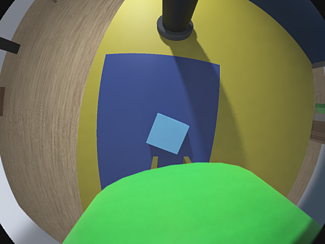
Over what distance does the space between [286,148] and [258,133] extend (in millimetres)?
220

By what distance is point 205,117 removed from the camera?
0.26m

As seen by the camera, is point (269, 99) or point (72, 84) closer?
point (269, 99)

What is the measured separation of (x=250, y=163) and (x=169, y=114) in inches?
11.39

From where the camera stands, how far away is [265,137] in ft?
0.88

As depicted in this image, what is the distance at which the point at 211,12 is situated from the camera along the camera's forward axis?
22.8 cm

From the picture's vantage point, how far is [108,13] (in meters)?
0.76

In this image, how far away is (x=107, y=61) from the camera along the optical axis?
242 mm

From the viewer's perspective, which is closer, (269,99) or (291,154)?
(269,99)

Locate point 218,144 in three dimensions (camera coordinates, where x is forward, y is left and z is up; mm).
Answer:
(266, -136, -54)

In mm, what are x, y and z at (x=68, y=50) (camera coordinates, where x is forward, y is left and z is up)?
(786, 962, 734)

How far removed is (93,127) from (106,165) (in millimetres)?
105

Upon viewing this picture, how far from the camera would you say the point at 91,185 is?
27.5cm

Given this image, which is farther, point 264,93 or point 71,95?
point 71,95

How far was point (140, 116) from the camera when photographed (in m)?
0.26

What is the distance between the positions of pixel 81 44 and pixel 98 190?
1.23 meters

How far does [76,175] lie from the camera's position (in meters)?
0.92

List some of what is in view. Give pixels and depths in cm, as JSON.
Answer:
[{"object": "block", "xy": [167, 134], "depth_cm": 22.6}]
